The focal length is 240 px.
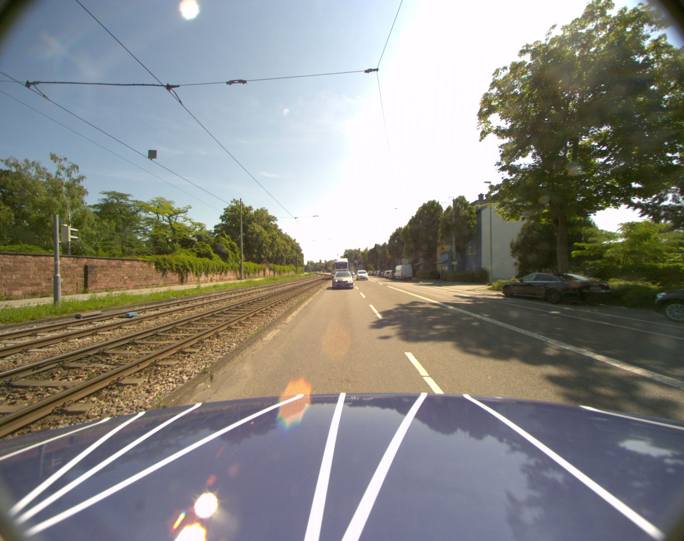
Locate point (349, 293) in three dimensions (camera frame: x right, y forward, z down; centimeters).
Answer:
(47, 1713, 141)

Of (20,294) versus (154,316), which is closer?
(154,316)

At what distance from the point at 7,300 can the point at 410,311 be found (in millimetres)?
17031

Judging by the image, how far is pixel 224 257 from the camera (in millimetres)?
30216

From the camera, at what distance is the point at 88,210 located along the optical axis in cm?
2540

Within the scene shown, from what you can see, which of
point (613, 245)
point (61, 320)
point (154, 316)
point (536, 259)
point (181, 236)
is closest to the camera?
point (61, 320)

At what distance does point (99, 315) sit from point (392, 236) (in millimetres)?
59436

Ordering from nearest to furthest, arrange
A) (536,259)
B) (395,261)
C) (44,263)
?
(44,263), (536,259), (395,261)

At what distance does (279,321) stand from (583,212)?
18.3 meters

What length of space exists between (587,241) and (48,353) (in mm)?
28208

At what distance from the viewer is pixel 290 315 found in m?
8.54

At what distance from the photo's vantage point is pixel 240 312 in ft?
33.7

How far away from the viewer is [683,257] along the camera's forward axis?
1494 centimetres

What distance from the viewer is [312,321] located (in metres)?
7.90

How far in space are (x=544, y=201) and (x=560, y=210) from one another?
2.11m

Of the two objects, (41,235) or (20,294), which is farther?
(41,235)

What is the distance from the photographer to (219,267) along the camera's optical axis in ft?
90.6

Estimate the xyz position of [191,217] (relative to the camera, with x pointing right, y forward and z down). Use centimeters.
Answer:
(-2526, 3986, -922)

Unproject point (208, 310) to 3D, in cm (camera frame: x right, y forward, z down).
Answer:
(-582, 1038, 160)

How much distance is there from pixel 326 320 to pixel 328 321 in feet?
0.43

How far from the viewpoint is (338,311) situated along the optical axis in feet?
31.4

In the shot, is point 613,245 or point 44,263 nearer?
point 44,263

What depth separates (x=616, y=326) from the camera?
7040 mm
